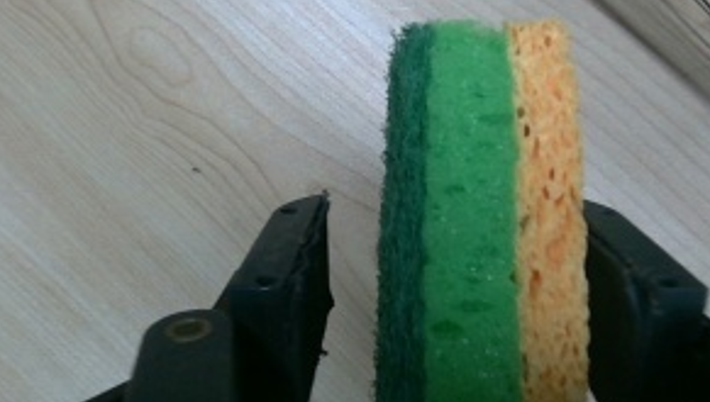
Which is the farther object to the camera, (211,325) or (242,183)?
(242,183)

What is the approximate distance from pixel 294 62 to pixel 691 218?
13.7 cm

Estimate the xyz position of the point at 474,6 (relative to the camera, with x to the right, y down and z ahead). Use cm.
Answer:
(3.9, -6.3, 16.9)

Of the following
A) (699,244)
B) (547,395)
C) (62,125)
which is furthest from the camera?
(62,125)

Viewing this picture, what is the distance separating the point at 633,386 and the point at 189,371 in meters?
0.06

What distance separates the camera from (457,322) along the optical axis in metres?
0.07

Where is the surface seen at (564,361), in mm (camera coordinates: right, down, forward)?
(27, 21, 67)

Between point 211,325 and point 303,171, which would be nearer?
point 211,325

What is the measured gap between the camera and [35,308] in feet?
0.58

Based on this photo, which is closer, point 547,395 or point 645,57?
point 547,395

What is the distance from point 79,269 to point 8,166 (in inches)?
1.62

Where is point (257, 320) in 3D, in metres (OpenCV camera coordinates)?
(-0.013, 0.016, 0.073)

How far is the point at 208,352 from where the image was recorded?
6.6 cm

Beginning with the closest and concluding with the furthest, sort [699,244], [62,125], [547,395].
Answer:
[547,395] → [699,244] → [62,125]

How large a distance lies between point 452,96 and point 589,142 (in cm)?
11.1

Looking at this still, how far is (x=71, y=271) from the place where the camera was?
17.8 centimetres

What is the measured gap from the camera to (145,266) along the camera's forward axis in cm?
17.6

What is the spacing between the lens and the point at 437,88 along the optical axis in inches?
2.82

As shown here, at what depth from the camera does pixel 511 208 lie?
0.07 metres

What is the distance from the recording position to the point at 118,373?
0.17m

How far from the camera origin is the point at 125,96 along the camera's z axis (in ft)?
0.58

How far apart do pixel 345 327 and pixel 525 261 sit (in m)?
0.11

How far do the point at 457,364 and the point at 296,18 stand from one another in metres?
0.14
